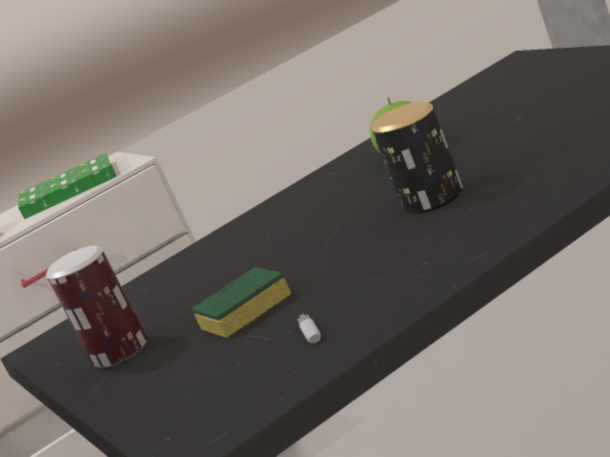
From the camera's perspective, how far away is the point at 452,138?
142.3 cm

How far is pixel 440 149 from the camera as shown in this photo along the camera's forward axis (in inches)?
47.23

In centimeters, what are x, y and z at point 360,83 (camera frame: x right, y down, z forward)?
(26.6, -69.4, 512.3)

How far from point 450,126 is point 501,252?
0.461 metres

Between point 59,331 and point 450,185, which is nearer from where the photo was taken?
point 450,185

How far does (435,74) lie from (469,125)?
131.62 inches

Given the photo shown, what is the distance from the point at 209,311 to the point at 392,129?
28.4 centimetres

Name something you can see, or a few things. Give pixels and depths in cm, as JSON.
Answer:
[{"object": "sponge", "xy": [241, 302], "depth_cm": 111.9}, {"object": "plug", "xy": [309, 328], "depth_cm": 103.0}]

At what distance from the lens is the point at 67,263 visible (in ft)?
3.760

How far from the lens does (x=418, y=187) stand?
1203 millimetres

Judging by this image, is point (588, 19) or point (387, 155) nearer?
point (387, 155)

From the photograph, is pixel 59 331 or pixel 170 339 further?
pixel 59 331

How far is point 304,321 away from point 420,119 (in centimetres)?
27.9

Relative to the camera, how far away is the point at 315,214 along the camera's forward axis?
4.465 ft

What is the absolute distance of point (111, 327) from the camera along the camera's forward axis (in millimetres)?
1148

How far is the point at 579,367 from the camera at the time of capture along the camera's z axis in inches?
85.57

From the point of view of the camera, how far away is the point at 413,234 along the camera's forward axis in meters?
1.174

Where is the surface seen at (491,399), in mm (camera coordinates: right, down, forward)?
(381, 350, 2196)
